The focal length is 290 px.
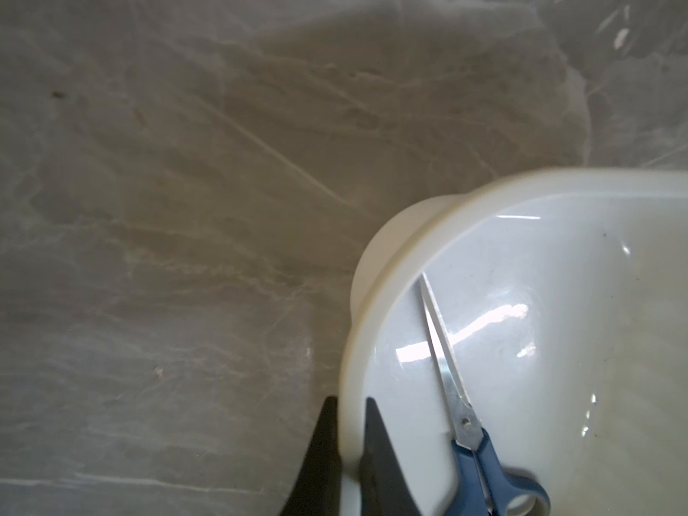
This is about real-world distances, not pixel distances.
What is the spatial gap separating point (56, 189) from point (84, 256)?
0.023m

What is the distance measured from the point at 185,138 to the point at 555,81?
14.8 cm

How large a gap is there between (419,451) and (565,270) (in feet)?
0.361

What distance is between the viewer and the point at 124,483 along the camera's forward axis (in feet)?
0.448

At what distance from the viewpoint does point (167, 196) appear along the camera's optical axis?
0.345 feet

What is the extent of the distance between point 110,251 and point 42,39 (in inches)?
2.52

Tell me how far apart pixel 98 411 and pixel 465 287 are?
16.7 centimetres

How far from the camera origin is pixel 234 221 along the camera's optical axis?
112 millimetres

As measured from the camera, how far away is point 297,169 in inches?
4.33

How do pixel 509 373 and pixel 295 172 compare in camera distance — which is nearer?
pixel 295 172

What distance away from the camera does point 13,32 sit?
0.085 meters

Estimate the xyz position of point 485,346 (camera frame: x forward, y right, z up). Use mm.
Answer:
(143, 70, -40)

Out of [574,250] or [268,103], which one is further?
[574,250]

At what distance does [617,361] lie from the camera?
158 mm

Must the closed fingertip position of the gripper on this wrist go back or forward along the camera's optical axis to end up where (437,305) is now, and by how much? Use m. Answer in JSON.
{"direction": "forward", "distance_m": 0.036}

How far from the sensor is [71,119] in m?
0.094

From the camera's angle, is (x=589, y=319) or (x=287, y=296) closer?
(x=287, y=296)

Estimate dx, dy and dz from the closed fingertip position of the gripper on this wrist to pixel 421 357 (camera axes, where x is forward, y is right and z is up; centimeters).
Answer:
(4.1, 3.7, 0.4)

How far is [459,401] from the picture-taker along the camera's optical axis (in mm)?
147

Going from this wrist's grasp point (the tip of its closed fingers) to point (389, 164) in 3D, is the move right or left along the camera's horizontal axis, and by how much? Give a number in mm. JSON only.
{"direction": "right", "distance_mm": 18}

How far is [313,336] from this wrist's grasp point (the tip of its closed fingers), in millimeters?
40

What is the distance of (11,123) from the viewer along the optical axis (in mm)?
91

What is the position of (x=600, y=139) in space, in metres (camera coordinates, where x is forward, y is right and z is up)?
(0.128, 0.116, 0.050)

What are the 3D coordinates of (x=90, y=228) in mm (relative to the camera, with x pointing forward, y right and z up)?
(104, -92, 10)

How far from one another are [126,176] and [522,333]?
0.183 meters
